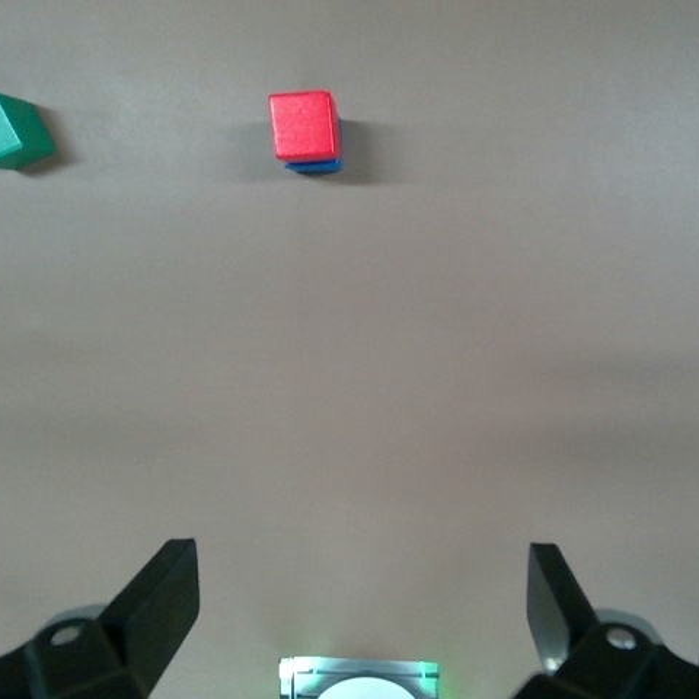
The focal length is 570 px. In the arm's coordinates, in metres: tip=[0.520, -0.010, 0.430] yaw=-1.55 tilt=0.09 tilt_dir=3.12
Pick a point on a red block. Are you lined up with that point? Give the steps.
Red block: pixel (306, 124)
Spot straight below the gripper: (392, 322)
Gap right in the picture: about -0.064 m
Gap up in the picture: about 0.178 m
Picture right, in the arm's axes = (cos(yaw), sin(yaw)) = (cos(-1.55), sin(-1.55)) = (0.021, -1.000)
Picture up, in the arm's axes = (-sin(yaw), cos(yaw)) = (1.000, 0.021)
Move = gap right * picture right + gap up * picture up = -0.064 * (0.021, -1.000) + 0.178 * (1.000, 0.021) = (0.177, 0.068) m
Target = tip + move = (0.520, -0.010) + (0.177, 0.068) = (0.697, 0.058) m
Distance to move = sqrt(0.177^2 + 0.068^2) = 0.190 m
Lined up (within 0.02 m)? 0.190 >= 0.02, so no
